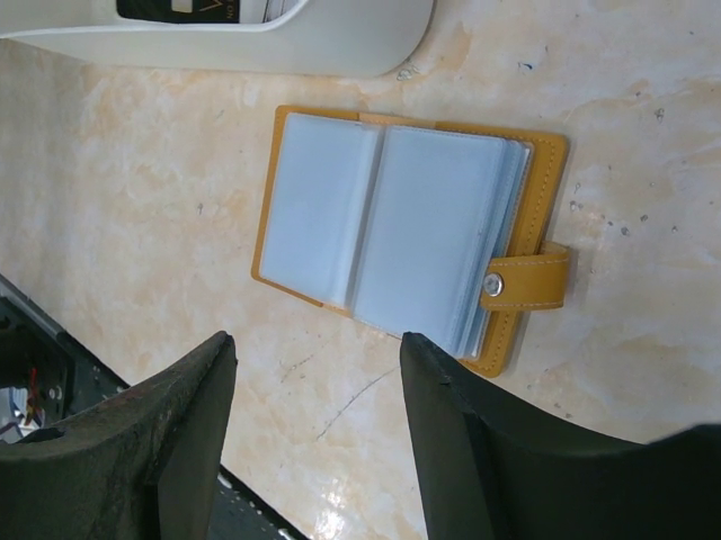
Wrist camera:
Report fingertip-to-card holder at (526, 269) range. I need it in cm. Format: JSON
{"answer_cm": 9.1}

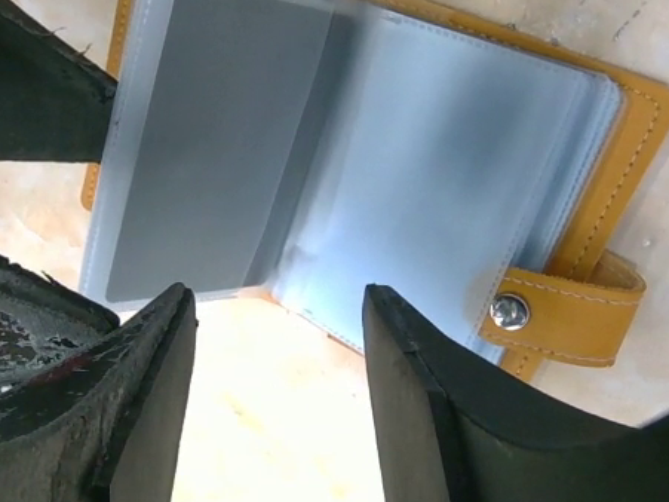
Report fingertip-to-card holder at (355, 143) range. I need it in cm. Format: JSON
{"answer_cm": 5.1}

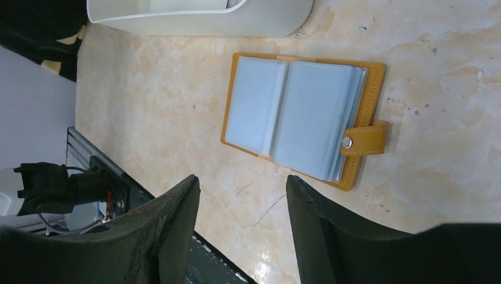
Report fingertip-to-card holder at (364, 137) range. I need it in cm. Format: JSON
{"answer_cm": 10.1}

